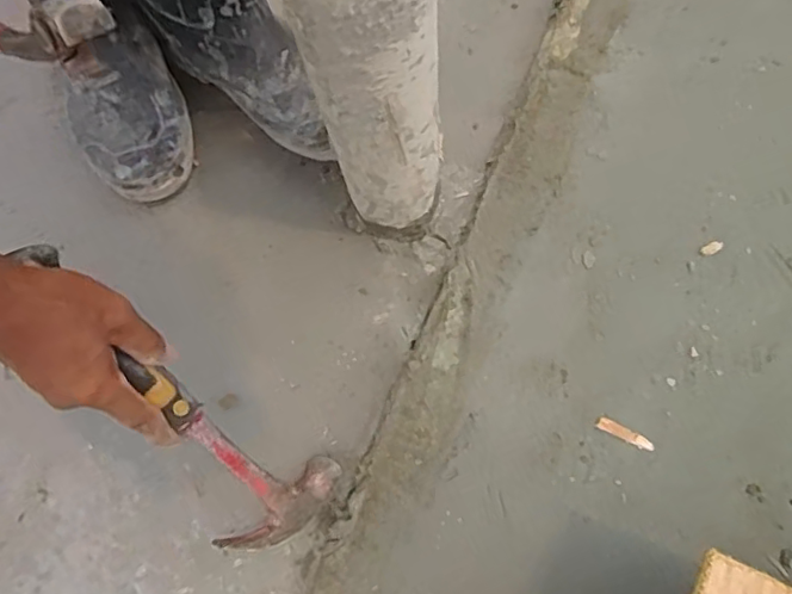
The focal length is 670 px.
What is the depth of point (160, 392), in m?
0.446
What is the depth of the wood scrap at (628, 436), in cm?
53.6
